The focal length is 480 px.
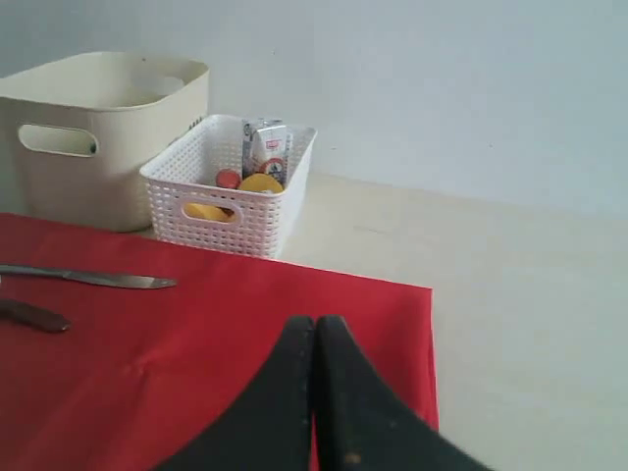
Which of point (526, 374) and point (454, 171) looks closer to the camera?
point (526, 374)

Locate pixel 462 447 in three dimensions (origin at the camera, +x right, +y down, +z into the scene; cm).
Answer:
(10.4, 16.0, 33.7)

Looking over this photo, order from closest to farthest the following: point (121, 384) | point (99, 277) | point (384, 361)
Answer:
point (121, 384) < point (384, 361) < point (99, 277)

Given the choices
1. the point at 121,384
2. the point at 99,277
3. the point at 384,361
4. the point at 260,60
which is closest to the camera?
the point at 121,384

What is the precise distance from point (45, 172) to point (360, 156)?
1.295 ft

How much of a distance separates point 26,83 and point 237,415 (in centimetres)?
59.2

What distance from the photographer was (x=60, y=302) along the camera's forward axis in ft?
1.387

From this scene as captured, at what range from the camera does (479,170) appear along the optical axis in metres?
0.658

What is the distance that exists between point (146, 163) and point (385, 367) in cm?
31.5

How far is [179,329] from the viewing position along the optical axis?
15.86 inches

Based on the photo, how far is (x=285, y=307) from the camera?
0.430m

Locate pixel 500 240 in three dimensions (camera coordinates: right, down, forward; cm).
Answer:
(22.8, 3.0, 58.6)

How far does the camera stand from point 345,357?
0.094 m

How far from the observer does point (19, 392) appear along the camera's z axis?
1.110ft

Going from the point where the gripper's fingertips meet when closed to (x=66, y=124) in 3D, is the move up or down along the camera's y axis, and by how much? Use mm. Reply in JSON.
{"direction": "up", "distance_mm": 119}

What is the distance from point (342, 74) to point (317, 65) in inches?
1.42

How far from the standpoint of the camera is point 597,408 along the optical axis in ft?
1.231

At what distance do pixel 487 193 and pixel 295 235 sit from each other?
11.42 inches

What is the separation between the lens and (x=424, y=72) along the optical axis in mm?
611

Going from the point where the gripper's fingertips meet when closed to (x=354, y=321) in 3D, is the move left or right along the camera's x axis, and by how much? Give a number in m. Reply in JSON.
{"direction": "right", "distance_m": 0.038}

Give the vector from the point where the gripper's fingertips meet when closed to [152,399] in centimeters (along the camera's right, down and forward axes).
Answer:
(-11.1, 9.7, 22.2)

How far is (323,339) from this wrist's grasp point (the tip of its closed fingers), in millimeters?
20

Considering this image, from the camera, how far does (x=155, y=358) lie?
1.225ft

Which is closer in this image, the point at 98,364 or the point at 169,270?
the point at 98,364

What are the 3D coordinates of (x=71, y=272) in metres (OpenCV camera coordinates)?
(-0.225, 0.053, 0.456)

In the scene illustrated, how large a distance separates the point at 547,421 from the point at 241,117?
480 mm
